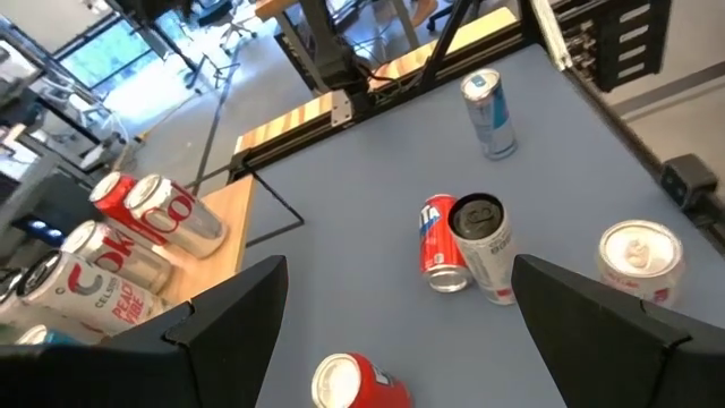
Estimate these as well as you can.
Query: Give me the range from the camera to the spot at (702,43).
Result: 1.64 m
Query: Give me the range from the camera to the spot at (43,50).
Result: 3.43 m
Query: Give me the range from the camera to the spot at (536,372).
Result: 0.38 m
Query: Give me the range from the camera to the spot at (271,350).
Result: 0.09 m
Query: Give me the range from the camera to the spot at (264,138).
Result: 0.99 m
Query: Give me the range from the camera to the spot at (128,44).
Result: 3.61 m
